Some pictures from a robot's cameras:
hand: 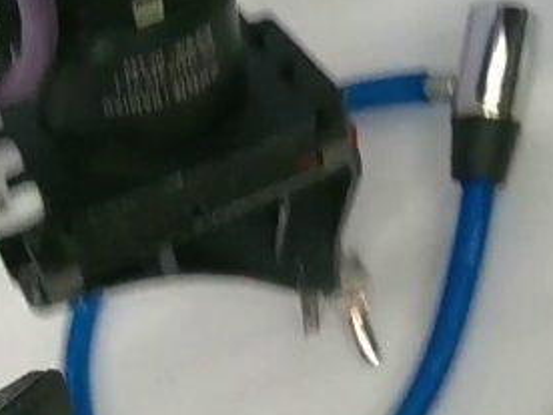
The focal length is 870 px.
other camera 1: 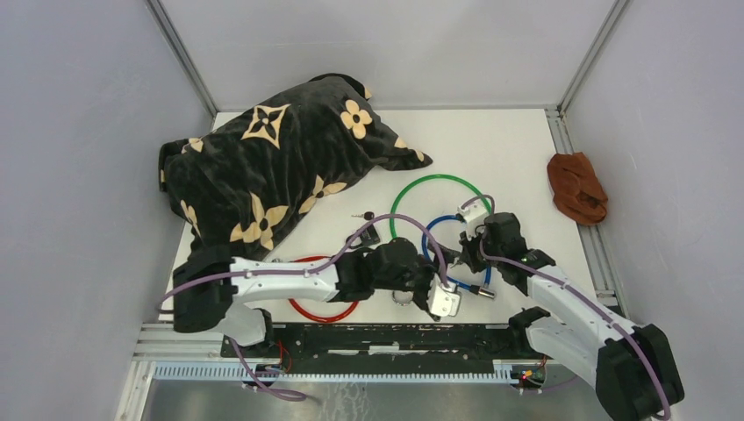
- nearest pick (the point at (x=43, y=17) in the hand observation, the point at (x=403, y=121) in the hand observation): point at (x=43, y=17) in the hand observation
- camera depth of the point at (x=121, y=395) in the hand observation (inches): 15
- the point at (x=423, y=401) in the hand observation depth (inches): 11
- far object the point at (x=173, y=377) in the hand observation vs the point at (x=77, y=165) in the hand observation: point at (x=173, y=377) in the hand observation
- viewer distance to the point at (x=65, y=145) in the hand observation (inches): 9
